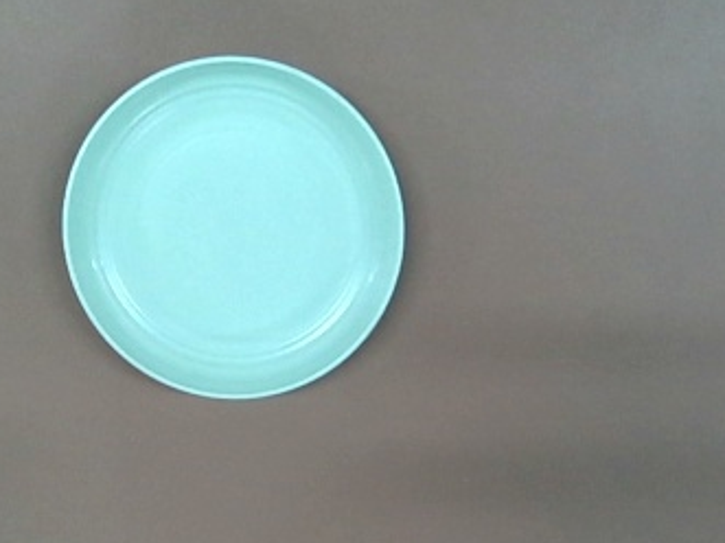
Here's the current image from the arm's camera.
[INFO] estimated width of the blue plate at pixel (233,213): 19.6 cm
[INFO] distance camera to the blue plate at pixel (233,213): 51.0 cm
